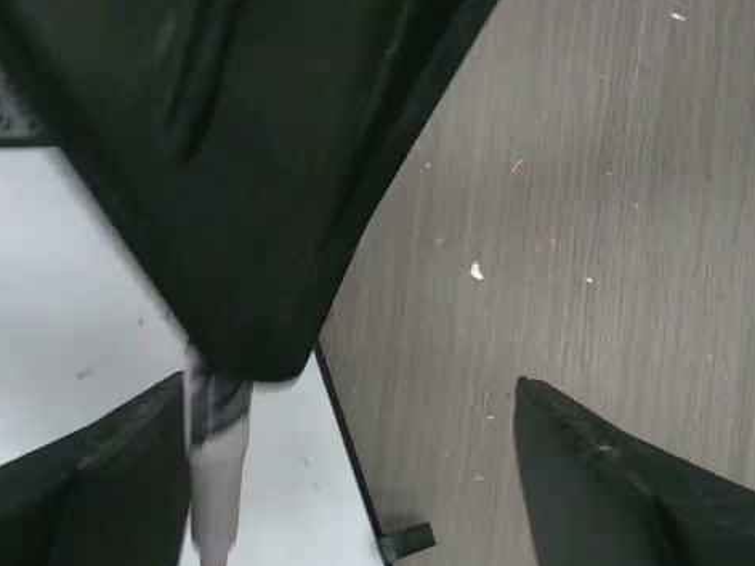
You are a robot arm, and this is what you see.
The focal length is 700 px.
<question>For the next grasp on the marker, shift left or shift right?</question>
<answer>Left, I think.</answer>
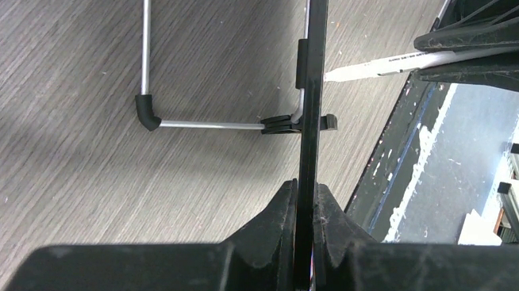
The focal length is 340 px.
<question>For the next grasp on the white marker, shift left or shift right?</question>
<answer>Right, I think.</answer>
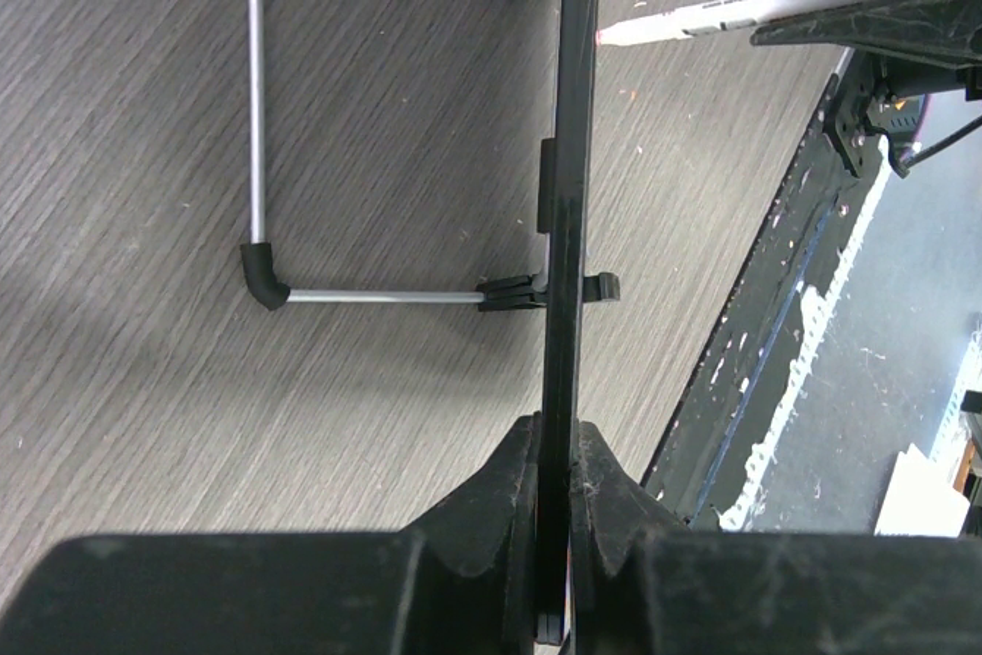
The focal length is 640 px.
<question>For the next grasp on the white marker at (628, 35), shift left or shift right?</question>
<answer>Right, I think.</answer>
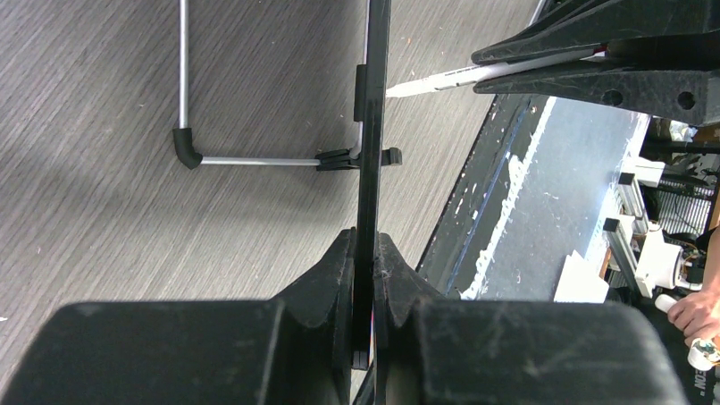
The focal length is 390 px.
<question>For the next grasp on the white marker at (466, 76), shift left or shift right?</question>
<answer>Right, I think.</answer>
